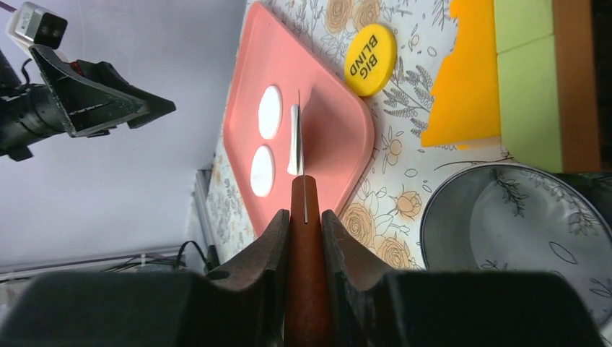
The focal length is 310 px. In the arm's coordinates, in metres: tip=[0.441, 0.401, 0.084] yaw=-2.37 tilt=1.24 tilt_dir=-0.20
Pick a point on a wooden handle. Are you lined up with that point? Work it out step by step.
Wooden handle: at (307, 289)
Going straight down, the gripper lands at: (421, 208)
Error right in the picture ≈ 0.044 m (measured parallel to the ground, though from here the point appears left of the landing spot)
Error up in the picture ≈ -0.018 m
Picture right, in the arm's axes = (cos(yaw), sin(yaw)) = (cos(-2.37), sin(-2.37)) = (-0.717, -0.697)
Picture up, in the arm's axes = (-sin(yaw), cos(yaw)) = (0.697, -0.717)
Move = error right × picture right + error up × picture up = 0.044 × (-0.717, -0.697) + (-0.018) × (0.697, -0.717) = (-0.044, -0.018) m
Goal = tip + move = (0.441, 0.401) + (-0.044, -0.018) = (0.397, 0.383) m
Length of the move = √((-0.044)² + (-0.018)²) = 0.048 m
Lined up (within 0.02 m)? 0.048 ≥ 0.02, so no
